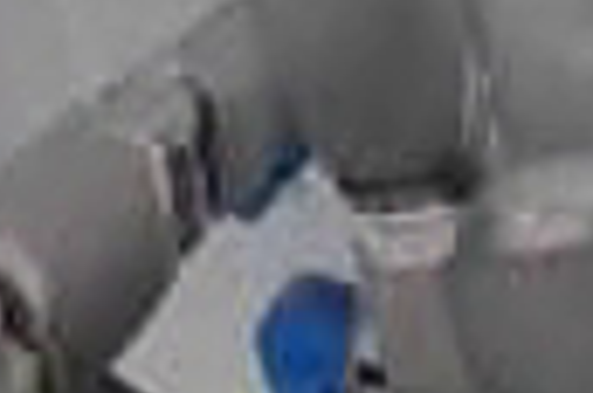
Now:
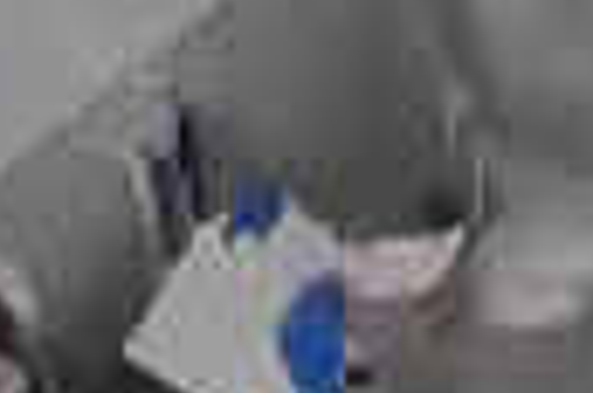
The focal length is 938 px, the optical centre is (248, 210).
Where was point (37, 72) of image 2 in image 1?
[32, 41]
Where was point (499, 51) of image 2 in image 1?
[513, 25]
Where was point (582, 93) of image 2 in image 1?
out of view
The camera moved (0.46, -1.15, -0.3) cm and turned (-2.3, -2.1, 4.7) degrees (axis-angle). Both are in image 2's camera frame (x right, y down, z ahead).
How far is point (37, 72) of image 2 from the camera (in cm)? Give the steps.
Same point in image 1: (32, 41)
Lens distortion: too large to triangulate
Depth ≈ 24.5 cm
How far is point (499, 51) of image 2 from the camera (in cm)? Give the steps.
Same point in image 1: (513, 25)
Lens distortion: too large to triangulate
Depth ≈ 13.2 cm
